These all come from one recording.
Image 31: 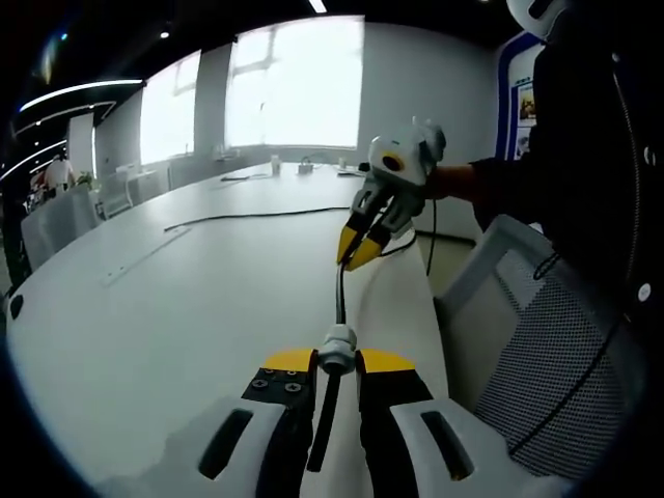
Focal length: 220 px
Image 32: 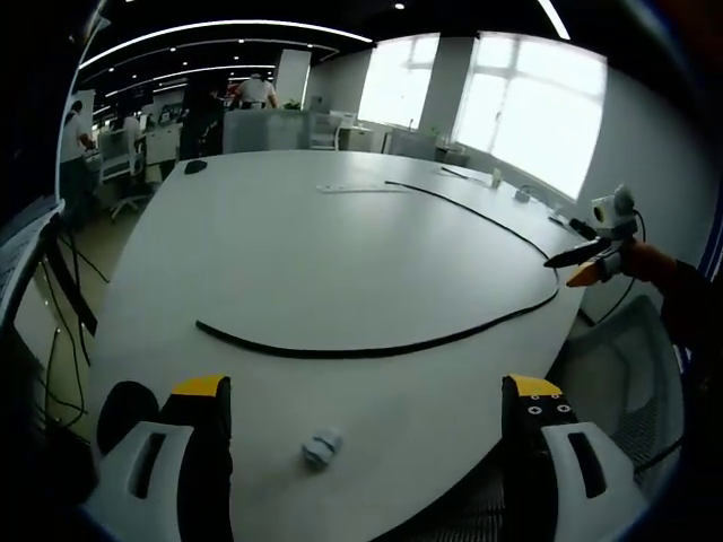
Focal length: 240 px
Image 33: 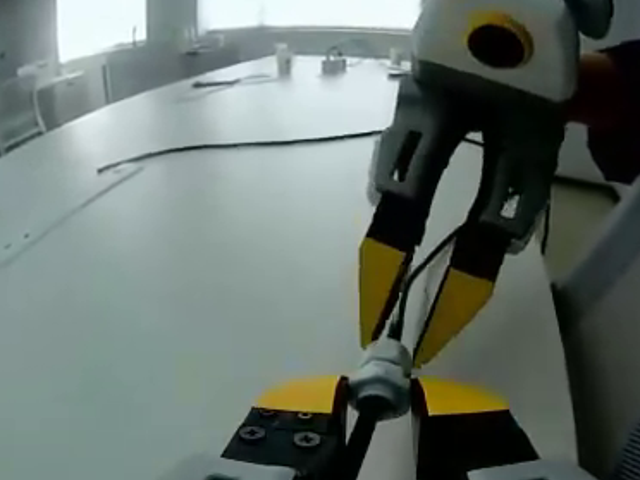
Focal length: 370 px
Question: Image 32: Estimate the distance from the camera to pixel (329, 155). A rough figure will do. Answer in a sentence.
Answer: It's roughly 101 cm from the lens.

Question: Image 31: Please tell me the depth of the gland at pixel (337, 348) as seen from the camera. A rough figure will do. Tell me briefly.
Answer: 11 cm, roughly.

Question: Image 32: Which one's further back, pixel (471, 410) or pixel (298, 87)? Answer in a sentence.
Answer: Pixel (298, 87) is deeper.

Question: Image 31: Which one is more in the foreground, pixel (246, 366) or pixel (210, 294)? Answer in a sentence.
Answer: That would be pixel (246, 366).

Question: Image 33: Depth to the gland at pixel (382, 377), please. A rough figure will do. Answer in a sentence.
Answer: I'd say 11 cm.

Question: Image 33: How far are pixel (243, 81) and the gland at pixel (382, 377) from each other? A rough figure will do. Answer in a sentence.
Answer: They're about 131 cm apart.

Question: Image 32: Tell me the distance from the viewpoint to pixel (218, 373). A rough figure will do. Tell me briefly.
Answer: Roughly 18 cm.

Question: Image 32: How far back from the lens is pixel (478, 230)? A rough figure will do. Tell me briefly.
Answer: 58 cm, roughly.

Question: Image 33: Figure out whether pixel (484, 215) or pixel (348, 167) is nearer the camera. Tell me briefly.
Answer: Pixel (484, 215), by the look of it.

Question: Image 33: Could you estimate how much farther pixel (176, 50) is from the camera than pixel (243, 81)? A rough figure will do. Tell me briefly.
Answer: 124 cm, approximately.

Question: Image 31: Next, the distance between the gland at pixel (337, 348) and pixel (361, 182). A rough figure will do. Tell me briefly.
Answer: Approximately 118 cm.

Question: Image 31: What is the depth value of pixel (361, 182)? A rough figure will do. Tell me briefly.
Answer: Estimated at 119 cm.

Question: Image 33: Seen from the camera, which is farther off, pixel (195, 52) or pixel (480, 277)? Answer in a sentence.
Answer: Pixel (195, 52), it's more distant.

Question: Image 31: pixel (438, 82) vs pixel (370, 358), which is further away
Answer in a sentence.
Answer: Pixel (438, 82) is deeper.

